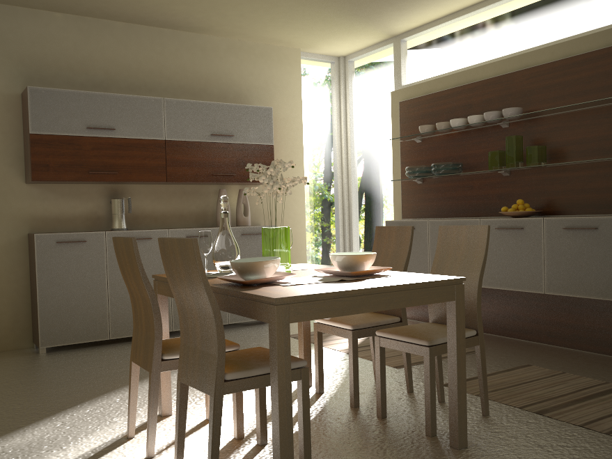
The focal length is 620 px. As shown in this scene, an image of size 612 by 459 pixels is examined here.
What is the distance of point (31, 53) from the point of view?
5.55m

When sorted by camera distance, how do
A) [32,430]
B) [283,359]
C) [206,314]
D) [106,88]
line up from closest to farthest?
1. [283,359]
2. [206,314]
3. [32,430]
4. [106,88]

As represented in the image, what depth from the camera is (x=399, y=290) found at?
2607 millimetres

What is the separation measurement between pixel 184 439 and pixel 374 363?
1.63 meters

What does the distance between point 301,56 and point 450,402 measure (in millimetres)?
5186

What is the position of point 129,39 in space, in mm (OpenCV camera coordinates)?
(-1686, -1820, 6004)

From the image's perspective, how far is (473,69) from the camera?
18.2ft

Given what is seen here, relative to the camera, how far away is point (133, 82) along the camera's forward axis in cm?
602

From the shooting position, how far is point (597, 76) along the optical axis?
14.7 feet

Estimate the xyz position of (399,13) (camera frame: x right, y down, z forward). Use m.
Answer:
(0.89, -2.05, 5.87)

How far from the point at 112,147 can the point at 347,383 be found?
10.1 ft

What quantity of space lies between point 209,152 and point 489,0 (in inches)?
116

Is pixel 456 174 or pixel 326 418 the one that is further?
pixel 456 174

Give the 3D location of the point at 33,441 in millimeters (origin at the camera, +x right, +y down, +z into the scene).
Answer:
(-1369, 1066, 3132)

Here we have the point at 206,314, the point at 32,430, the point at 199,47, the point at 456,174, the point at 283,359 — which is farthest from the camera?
the point at 199,47

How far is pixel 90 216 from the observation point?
5804mm

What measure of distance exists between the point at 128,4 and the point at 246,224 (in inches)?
91.3

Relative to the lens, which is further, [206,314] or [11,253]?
[11,253]

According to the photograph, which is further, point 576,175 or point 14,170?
point 14,170

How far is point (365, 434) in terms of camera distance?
9.96 ft

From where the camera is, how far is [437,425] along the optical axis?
3.13 meters

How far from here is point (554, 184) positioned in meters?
4.83

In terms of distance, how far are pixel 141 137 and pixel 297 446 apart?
367 centimetres
